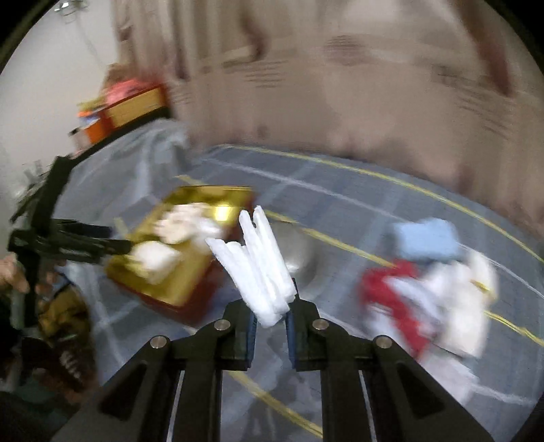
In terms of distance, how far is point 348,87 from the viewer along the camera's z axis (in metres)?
0.348

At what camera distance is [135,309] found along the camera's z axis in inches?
9.33

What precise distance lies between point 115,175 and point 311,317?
38.40 inches

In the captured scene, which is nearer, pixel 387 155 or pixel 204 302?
pixel 204 302

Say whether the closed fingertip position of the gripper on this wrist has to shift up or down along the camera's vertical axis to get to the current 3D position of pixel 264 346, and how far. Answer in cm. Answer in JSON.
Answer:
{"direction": "down", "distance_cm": 8.4}

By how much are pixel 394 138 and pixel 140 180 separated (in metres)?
0.952

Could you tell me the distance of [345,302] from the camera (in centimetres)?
22.0

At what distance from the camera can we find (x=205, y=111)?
58.8 centimetres

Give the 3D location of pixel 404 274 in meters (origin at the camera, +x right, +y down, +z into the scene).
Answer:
(0.147, 0.048, 0.195)

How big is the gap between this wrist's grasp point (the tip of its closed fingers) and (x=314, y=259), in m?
0.141

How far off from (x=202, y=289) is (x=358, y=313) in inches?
7.19

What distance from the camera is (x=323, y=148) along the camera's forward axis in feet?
1.618

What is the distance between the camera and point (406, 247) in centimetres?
23.1

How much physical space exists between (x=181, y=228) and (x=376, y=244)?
12.12 inches

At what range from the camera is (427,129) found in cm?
29.3

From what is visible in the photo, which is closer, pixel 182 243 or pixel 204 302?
pixel 204 302

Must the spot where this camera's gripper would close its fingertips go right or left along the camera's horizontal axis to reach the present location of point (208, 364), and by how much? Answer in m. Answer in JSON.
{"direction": "left", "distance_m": 0.022}

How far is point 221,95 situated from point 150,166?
1.551 ft

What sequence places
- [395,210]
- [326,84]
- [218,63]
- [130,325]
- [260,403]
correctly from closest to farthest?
[260,403], [130,325], [395,210], [326,84], [218,63]

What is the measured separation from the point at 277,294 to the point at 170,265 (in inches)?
9.57

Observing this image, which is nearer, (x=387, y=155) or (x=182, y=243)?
(x=182, y=243)

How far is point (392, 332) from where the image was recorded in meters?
0.162

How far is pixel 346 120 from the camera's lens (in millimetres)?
405

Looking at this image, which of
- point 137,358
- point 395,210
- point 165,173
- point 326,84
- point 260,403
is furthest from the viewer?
point 165,173

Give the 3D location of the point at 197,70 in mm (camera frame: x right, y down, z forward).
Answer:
(-229, -499, 481)

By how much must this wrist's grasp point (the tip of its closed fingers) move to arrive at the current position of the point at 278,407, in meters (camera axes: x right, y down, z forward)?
(0.006, 0.126, 0.014)

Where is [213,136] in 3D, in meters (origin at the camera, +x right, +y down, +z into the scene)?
(-0.203, -0.332, 0.662)
